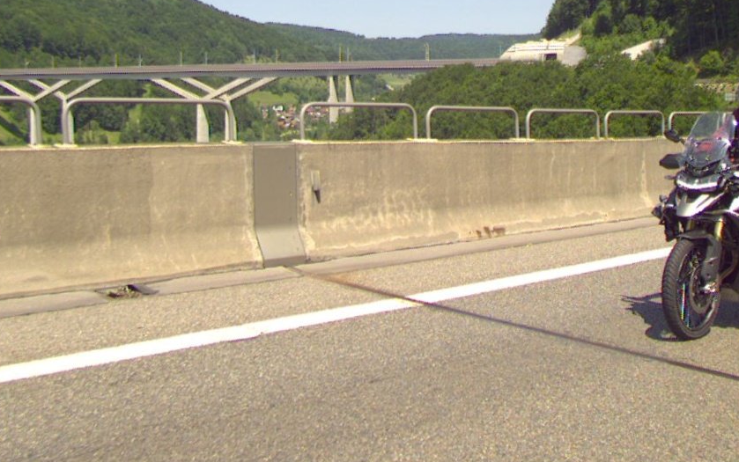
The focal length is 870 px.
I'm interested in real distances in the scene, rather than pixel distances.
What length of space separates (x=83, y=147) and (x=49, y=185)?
0.41 metres

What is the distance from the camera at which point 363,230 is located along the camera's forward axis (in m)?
9.44

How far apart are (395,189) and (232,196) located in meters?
2.11

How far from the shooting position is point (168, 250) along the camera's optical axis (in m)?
7.96

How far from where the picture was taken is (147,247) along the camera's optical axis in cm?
786

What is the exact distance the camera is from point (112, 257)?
7.61 meters

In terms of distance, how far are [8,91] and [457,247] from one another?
16.0ft

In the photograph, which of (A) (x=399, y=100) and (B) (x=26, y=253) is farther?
(A) (x=399, y=100)

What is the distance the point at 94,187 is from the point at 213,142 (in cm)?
124

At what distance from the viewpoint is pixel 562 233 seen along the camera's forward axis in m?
10.8

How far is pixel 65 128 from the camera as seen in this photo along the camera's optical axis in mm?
7458

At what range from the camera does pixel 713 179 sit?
6.04 meters

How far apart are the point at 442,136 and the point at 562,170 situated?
7.65 ft

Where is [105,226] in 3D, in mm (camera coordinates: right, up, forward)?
(-2290, 40, 7628)

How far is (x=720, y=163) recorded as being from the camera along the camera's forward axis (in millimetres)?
5983

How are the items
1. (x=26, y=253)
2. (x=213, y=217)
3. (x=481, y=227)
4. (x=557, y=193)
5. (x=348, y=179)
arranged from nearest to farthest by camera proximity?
(x=26, y=253), (x=213, y=217), (x=348, y=179), (x=481, y=227), (x=557, y=193)

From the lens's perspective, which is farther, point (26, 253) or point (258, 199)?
point (258, 199)

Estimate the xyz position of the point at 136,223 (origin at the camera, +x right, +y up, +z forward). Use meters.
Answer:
(-2.07, 0.07, 7.84)

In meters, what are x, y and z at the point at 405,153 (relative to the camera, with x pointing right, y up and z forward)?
(0.41, 0.85, 9.89)

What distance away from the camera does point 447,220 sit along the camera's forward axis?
10264 millimetres

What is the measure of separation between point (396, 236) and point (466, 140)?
1.66 meters

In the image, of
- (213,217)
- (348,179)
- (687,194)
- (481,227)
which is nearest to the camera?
(687,194)

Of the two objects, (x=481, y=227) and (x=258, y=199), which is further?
(x=481, y=227)
